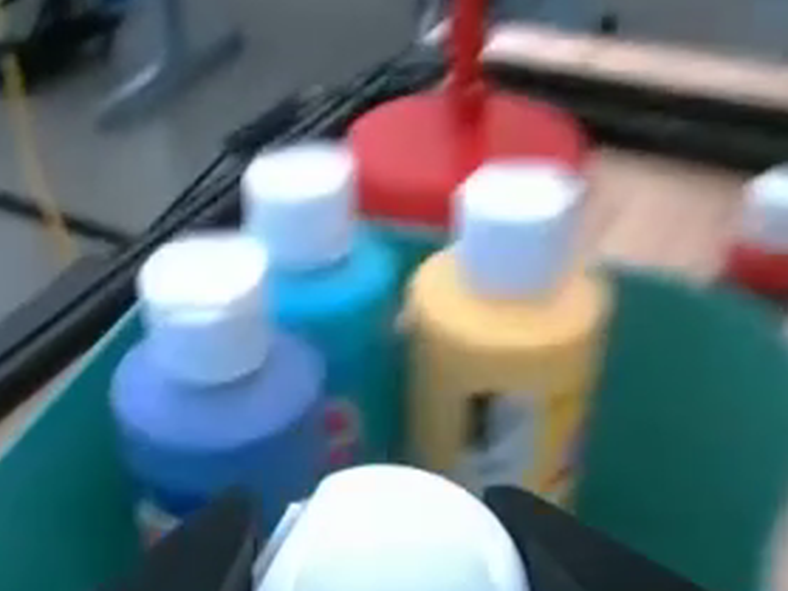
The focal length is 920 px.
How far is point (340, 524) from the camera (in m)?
0.091
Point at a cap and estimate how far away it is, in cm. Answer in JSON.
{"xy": [201, 281], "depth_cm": 19.3}
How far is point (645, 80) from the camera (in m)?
0.628
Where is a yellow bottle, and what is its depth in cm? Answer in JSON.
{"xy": [506, 312], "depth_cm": 21.6}
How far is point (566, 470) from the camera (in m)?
0.240
